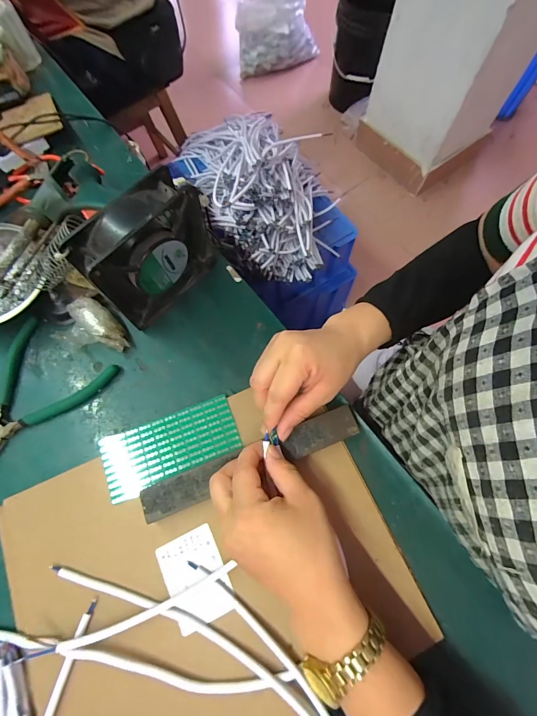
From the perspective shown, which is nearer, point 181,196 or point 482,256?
point 181,196

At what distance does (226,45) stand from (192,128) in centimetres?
55.0

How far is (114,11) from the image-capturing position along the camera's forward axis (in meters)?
0.76

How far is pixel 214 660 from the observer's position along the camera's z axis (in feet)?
0.86

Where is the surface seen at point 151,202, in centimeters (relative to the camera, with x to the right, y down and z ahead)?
(-10.0, -13.2, 27.3)

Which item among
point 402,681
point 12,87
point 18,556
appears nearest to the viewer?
point 402,681

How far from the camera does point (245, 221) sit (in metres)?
0.62

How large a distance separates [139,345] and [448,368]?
296 millimetres

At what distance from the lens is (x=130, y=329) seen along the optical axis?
354 mm

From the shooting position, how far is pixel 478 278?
332 mm

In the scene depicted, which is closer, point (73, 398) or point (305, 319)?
point (73, 398)

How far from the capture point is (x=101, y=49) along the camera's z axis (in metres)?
0.78

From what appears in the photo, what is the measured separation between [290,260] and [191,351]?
1.422 feet

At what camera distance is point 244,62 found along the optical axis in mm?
1869

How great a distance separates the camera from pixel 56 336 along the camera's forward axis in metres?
0.34

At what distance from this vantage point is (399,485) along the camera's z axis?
30.8 cm

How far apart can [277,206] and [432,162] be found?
1180 mm

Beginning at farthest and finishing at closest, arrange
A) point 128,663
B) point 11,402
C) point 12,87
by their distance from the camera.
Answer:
point 12,87 > point 11,402 > point 128,663

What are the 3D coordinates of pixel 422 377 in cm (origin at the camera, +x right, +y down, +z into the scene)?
(13.2, 1.7, 27.7)

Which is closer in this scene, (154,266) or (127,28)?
(154,266)

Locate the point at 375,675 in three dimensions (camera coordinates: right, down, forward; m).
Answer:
(0.064, 0.188, 0.191)

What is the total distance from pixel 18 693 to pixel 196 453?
0.21 metres

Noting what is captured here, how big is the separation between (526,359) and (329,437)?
169 millimetres
